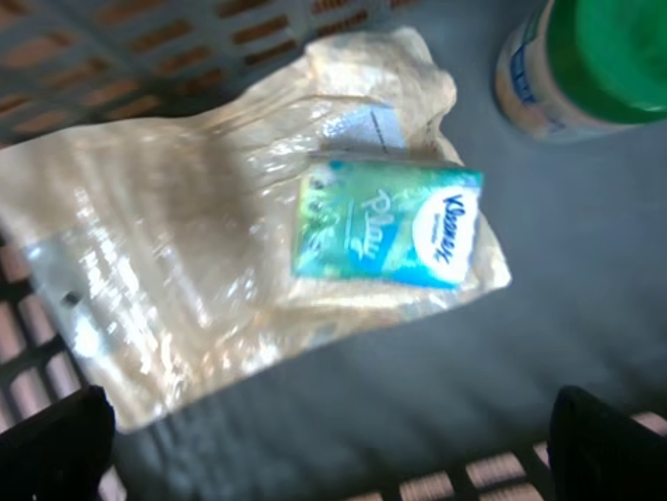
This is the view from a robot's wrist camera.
[request] Which half, bottom or top, does the crinkled wrapping occupy after the frame is given a three-quarter turn anticlockwise?
[A] top
[B] bottom
[reply] [A]
[request] Which is horizontally closer to the image's left edge, the green cap at pixel <649, 56> or the wipes packet at pixel <388, 212>?
[A] the wipes packet
[B] the green cap
[reply] [A]
[request] To make 'the crinkled wrapping is ___ the camera than the green cap at pixel <649, 56>' true, which would you put in the blank, farther from or closer to?
[A] closer to
[B] farther from
[reply] [B]
[request] Is the crinkled wrapping inside a full-height crop that spans from the image's left edge to the gripper?
[A] no
[B] yes
[reply] [B]
[request] With image rows numbered from the top starting at zero, is the row number of the crinkled wrapping larger than that of the green cap at pixel <649, 56>?
[A] no
[B] yes
[reply] [B]
[request] If a flashlight at the wipes packet at pixel <388, 212> were aimed straight at the green cap at pixel <649, 56>, which way across the photo would its beam point, left or right?
[A] left
[B] right
[reply] [B]
